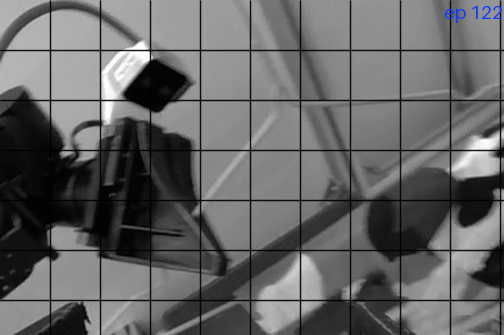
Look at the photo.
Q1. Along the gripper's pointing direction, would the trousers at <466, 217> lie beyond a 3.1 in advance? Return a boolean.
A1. True

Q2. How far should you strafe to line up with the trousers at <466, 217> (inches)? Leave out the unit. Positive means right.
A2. 7.5

